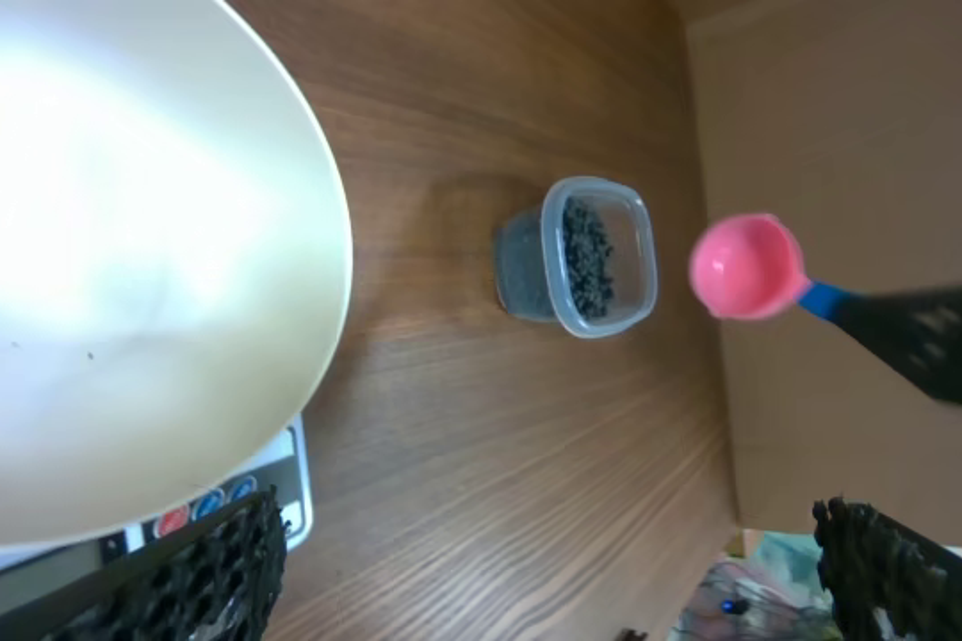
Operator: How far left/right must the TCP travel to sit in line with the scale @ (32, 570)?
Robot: Left by 18.3cm.
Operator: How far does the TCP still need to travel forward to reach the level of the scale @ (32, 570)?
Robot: Roughly 6.9cm.
